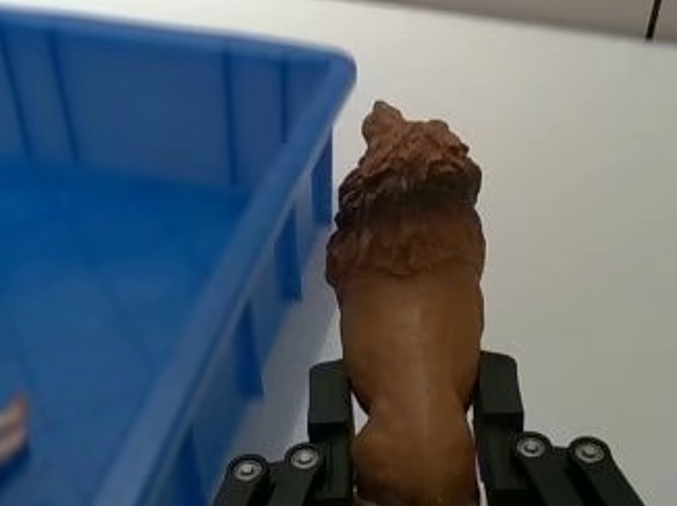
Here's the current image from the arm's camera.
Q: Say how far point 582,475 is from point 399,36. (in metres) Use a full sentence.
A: Point 582,475 and point 399,36 sit about 0.390 m from each other.
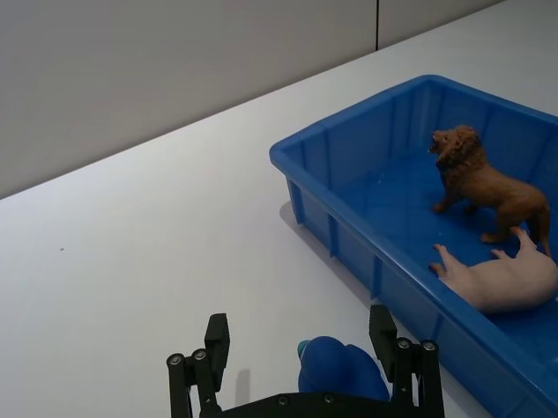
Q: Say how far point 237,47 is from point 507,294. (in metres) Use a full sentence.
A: Point 237,47 and point 507,294 sit about 0.394 m from each other.
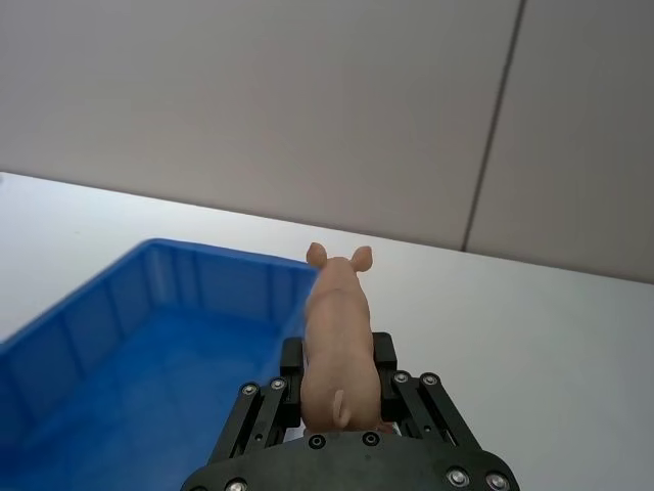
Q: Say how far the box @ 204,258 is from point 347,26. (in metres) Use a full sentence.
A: The box @ 204,258 and point 347,26 sit about 0.316 m from each other.
